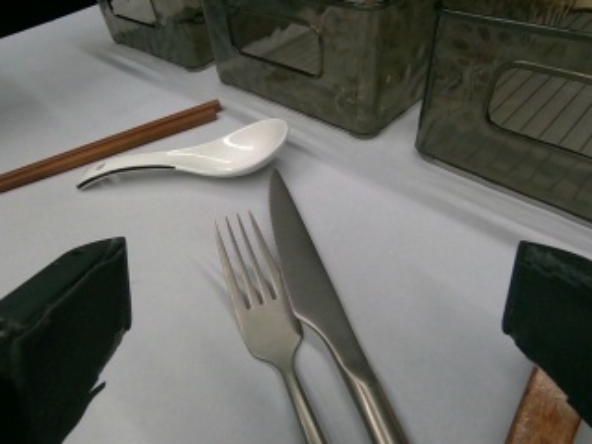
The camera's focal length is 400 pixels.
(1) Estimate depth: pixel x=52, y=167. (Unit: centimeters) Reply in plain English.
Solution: Estimated at 25.1 cm.
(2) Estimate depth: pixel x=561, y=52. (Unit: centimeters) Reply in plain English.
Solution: Estimated at 15.4 cm.
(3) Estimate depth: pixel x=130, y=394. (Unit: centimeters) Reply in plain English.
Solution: Estimated at 14.7 cm.
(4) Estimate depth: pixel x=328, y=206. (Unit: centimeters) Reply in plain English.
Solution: Estimated at 20.8 cm.
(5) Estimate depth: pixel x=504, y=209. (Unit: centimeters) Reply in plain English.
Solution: Estimated at 19.4 cm.
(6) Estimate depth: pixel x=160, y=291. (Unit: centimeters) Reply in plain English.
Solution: Estimated at 18.0 cm.
